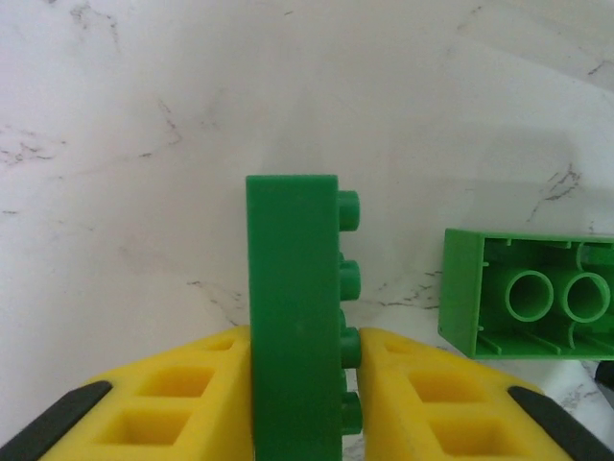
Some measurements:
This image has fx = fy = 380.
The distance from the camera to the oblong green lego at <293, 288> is 0.08 m.
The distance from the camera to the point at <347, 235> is 0.11 m.
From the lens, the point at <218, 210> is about 0.11 m away.
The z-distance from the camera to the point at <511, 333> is 0.10 m.
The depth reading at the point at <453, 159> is 0.11 m.
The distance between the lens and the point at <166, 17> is 0.10 m.
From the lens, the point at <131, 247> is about 0.10 m away.
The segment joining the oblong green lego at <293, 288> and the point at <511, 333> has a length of 0.06 m.
